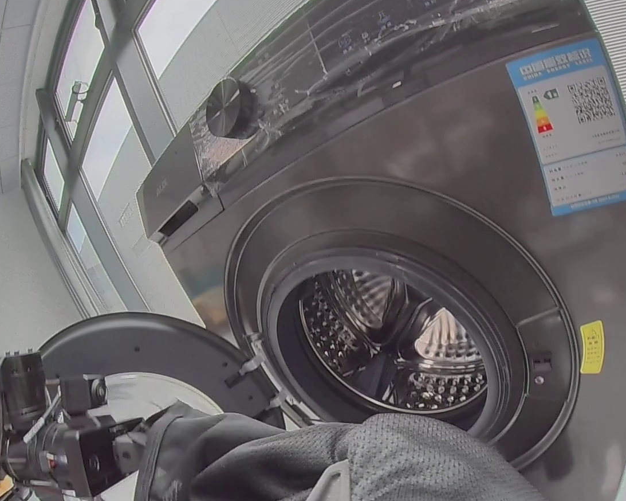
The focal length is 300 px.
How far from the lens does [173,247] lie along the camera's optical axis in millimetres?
460

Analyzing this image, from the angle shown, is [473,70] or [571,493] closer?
[473,70]

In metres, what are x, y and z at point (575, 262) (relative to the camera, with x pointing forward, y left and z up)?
(0.171, -0.192, -0.001)

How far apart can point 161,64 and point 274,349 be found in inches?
61.65

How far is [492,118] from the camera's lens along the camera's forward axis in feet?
0.58

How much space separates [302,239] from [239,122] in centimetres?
13.2

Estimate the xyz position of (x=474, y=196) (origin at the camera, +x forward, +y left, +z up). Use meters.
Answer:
(0.204, -0.118, 0.044)

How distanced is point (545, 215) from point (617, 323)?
111 mm

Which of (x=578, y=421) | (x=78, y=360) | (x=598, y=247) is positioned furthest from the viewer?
(x=78, y=360)

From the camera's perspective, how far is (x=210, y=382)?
40.3 centimetres

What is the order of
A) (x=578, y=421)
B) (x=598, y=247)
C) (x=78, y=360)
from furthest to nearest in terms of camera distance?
1. (x=78, y=360)
2. (x=578, y=421)
3. (x=598, y=247)

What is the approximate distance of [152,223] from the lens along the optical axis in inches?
17.95

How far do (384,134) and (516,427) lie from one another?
1.075 feet

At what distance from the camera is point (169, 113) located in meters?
1.38

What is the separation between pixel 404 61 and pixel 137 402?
1.606 ft

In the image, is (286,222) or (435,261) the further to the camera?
(286,222)

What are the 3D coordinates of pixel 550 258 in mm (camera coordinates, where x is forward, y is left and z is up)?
(182, -176, 1)

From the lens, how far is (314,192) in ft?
0.93

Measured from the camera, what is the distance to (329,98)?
0.23 metres

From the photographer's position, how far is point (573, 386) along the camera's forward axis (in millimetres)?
192

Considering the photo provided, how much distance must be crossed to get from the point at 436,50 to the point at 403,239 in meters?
0.15

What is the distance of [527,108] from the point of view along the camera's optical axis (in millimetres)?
162

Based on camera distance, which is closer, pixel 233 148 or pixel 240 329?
pixel 233 148
